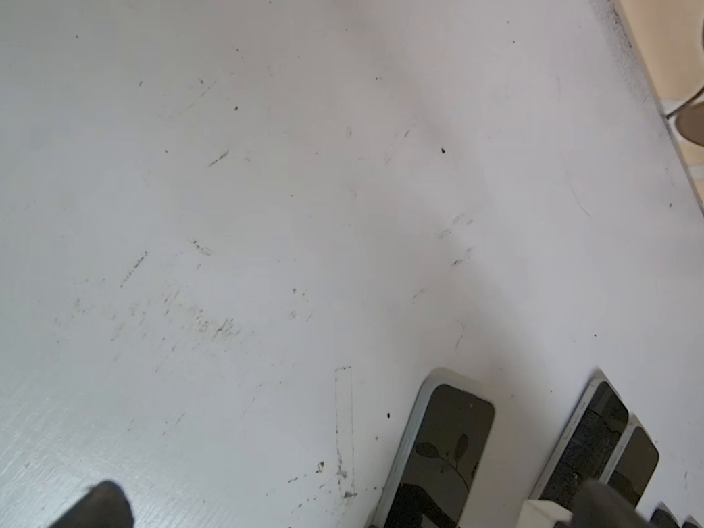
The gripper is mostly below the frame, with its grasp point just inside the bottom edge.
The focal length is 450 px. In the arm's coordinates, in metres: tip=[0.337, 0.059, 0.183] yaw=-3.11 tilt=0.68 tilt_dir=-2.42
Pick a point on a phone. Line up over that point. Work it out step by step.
Phone: at (451, 418)
Going straight down, the gripper lands at: (175, 339)
Offset right in the picture ≈ 0.187 m
Offset up in the picture ≈ -0.076 m
Picture right, in the arm's axes = (cos(yaw), sin(yaw)) = (cos(-3.11), sin(-3.11)) = (-1.000, -0.032)
Picture up, in the arm's axes = (-sin(yaw), cos(yaw)) = (0.032, -1.000)
Move = offset right · picture right + offset up · picture up = 0.187 · (-1.000, -0.032) + (-0.076) · (0.032, -1.000) = (-0.189, 0.070) m
Target = tip + move = (0.337, 0.059) + (-0.189, 0.070) = (0.148, 0.129) m
Distance to move = √((-0.189)² + 0.070²) = 0.202 m
Already lined up (within 0.02 m)? 0.202 ≥ 0.02, so no
